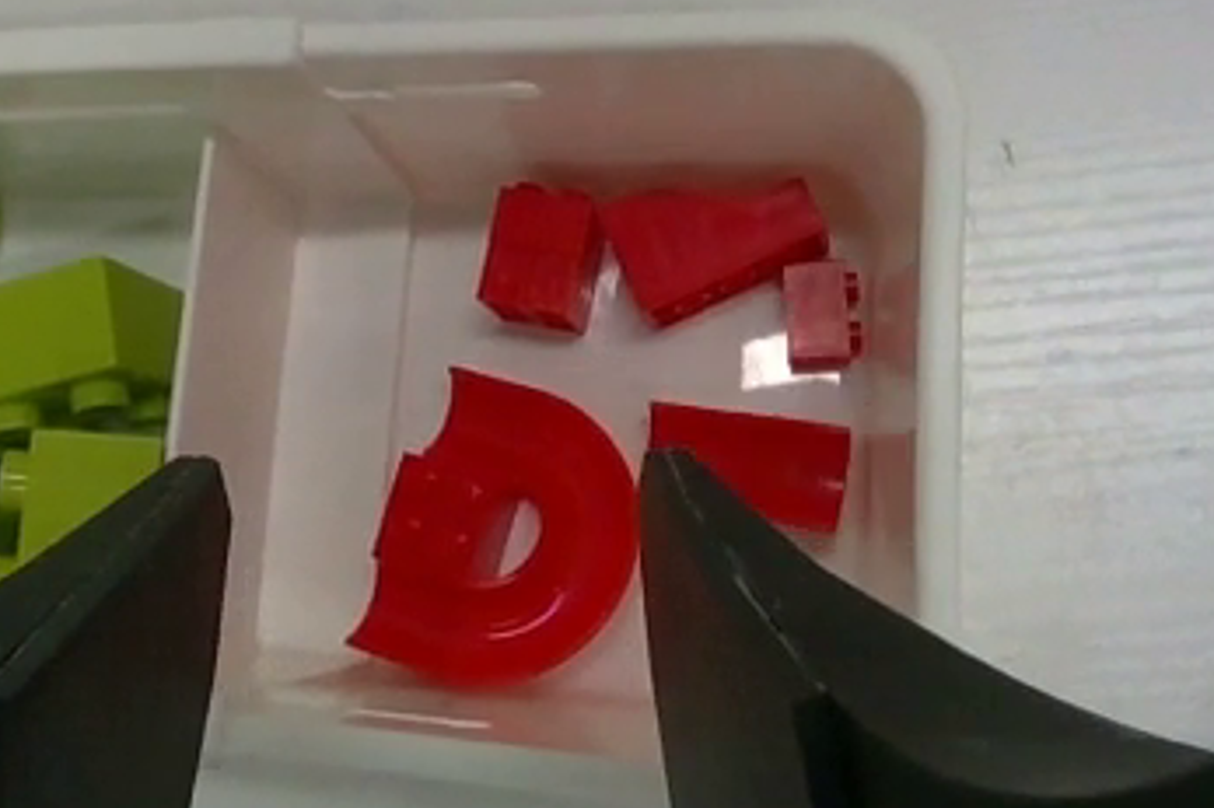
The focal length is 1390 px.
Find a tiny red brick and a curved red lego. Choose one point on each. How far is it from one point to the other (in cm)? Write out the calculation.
Tiny red brick: pixel (547, 243), depth ≈ 22.4 cm
Curved red lego: pixel (453, 617), depth ≈ 21.5 cm
Offset in the image plane ≈ 6.0 cm
Depth offset = 22.4 - 21.5 = 0.9 cm
Distance = sqrt(offset in the image plane^2 + depth offset^2) = sqrt(6.0^2 + 0.9^2) = 6.1 cm
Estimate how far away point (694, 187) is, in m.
0.225
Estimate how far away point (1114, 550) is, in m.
0.209
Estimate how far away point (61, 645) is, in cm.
9.2
